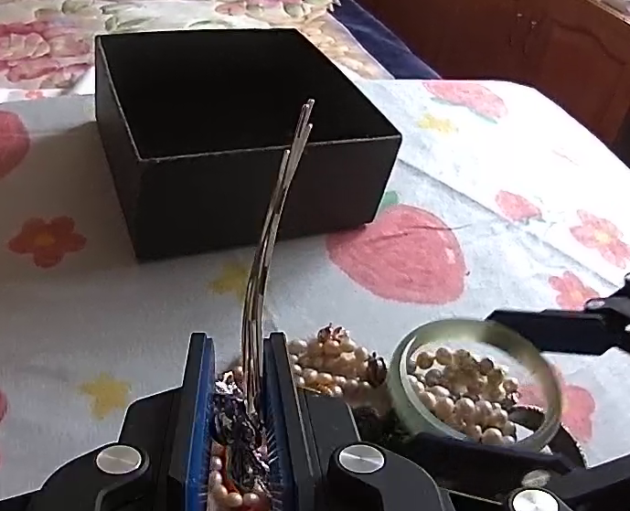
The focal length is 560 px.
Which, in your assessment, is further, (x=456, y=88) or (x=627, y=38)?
(x=627, y=38)

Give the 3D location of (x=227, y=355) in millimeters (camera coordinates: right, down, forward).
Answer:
(-34, 40, 220)

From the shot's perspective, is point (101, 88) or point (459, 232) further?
point (459, 232)

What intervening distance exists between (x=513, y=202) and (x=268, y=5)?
43.29 inches

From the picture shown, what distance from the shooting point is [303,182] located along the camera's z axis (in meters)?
0.252

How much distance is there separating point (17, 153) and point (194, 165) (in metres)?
0.137

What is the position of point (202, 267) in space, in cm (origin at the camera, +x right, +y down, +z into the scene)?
(-5.1, 0.6, 25.2)

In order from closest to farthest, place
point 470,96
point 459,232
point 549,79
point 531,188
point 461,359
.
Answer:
point 461,359, point 459,232, point 531,188, point 470,96, point 549,79

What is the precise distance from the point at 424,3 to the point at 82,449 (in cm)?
185.9

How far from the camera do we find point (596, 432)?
0.754 feet

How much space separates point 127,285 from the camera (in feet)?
0.769

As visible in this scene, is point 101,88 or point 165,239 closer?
point 165,239

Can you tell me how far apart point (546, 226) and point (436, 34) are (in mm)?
1572

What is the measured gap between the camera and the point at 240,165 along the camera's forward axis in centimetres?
22.6

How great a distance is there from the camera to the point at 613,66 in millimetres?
1214

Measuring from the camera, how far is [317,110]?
1.034ft

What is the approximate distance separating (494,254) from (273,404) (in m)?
0.236

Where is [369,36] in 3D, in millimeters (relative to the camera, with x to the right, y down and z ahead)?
(136, -500, 1226)

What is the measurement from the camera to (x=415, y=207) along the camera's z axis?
1.053 feet

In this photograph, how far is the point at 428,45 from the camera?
1770 mm

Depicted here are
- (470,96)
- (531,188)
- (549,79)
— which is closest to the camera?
(531,188)

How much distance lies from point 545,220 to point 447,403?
194 millimetres

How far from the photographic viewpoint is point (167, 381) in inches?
8.13
